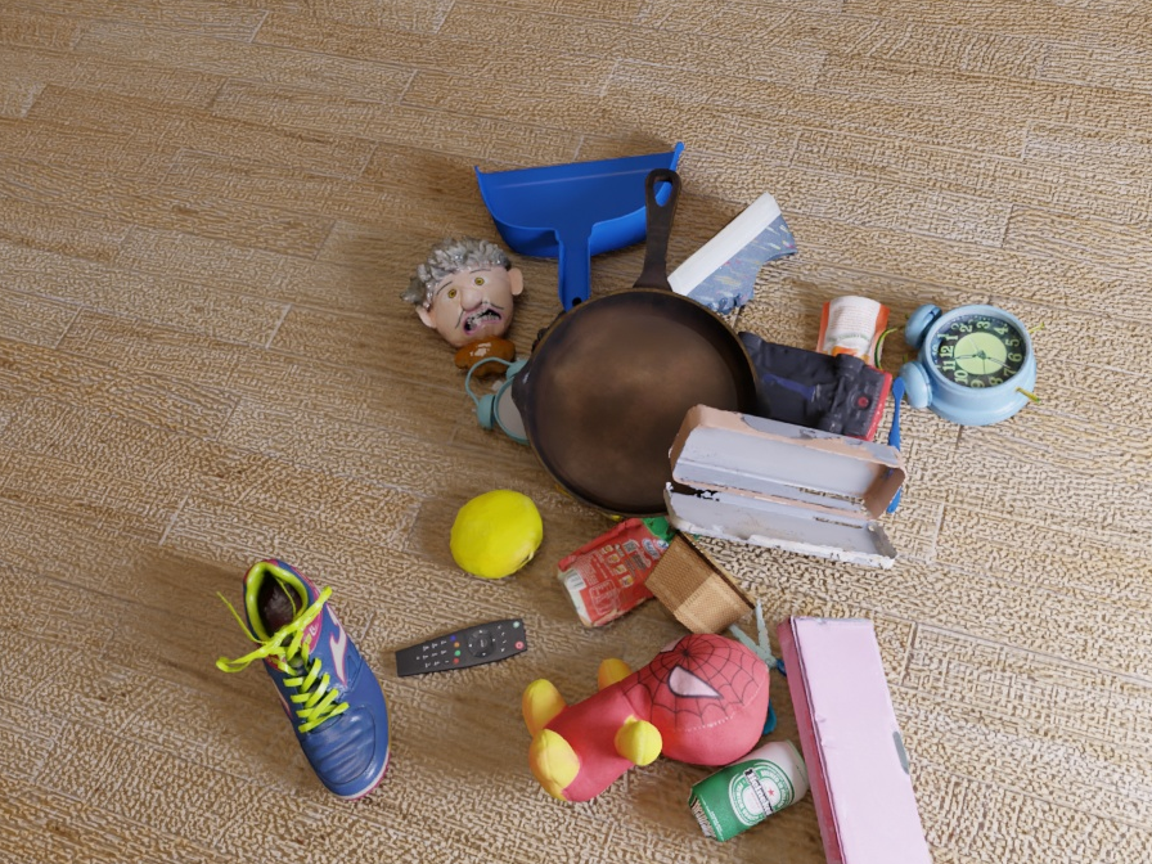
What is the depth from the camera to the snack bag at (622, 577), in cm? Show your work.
Edges: (570, 598), (674, 533)
Physical span parallel to the image plane ≈ 11.7 cm
Span in pixels = √((674 − 570)² + (598 − 533)²) = 123 px
Focal length ≈ 1180 px
Distance = focal length × physical span / span in pixels = 1180 × 11.7 / 123 = 112.2 cm
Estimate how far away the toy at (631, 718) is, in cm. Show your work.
Edges: (529, 748), (770, 687)
Physical span parallel to the image plane ≈ 21.3 cm
Span in pixels = √((770 − 529)² + (748 − 687)²) = 249 px
Distance = focal length × physical span / span in pixels = 1180 × 21.3 / 249 = 100.9 cm
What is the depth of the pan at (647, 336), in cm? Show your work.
Edges: (680, 186), (521, 425)
Physical span parallel to the image plane ≈ 28.2 cm
Span in pixels = √((680 − 521)² + (425 − 186)²) = 287 px
Distance = focal length × physical span / span in pixels = 1180 × 28.2 / 287 = 115.9 cm
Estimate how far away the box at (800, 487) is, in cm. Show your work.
Edges: (670, 451), (900, 493)
Physical span parallel to the image plane ≈ 21.2 cm
Span in pixels = √((900 − 670)² + (493 − 451)²) = 234 px
Distance = focal length × physical span / span in pixels = 1180 × 21.2 / 234 = 106.9 cm
